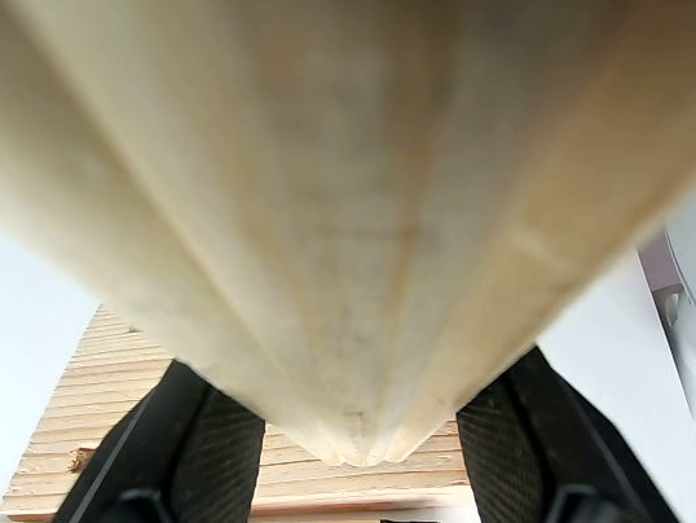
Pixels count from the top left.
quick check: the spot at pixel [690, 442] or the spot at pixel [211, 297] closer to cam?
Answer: The spot at pixel [211, 297]
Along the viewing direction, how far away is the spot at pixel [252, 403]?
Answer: 7.3 centimeters
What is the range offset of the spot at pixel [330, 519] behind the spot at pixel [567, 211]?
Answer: 11.6 centimeters
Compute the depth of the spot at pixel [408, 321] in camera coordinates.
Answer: 6.2 centimeters
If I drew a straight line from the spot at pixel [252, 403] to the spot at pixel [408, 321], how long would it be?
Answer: 3.4 centimeters
